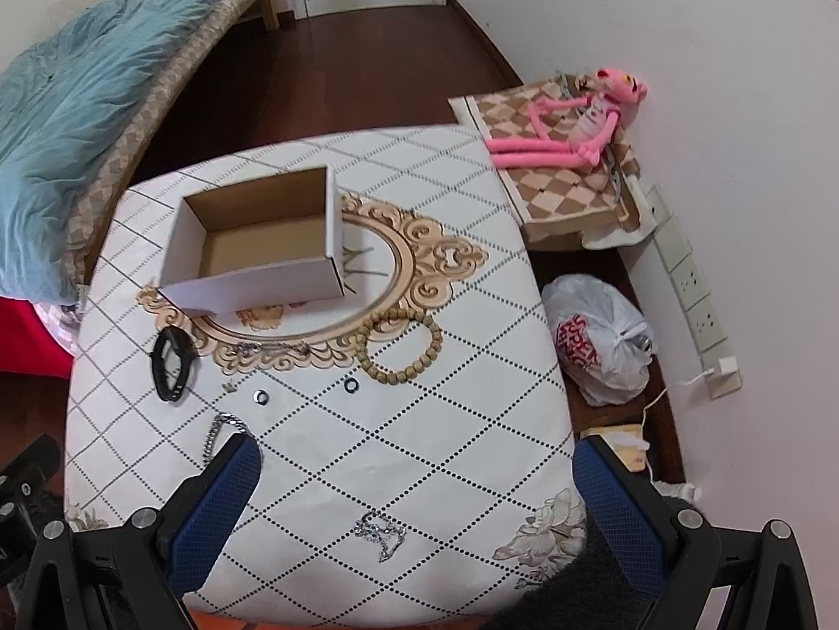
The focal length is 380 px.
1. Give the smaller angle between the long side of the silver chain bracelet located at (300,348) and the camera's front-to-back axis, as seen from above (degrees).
~86°
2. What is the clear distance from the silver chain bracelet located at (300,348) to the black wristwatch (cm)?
~3 centimetres
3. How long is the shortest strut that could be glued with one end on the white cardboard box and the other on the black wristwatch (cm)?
~2 centimetres
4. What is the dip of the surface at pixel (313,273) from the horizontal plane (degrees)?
~89°
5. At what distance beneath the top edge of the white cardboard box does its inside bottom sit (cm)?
~7 centimetres
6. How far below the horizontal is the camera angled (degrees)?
~64°
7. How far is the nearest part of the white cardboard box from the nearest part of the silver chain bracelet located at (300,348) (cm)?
~3 centimetres
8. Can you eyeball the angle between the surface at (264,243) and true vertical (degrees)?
~89°
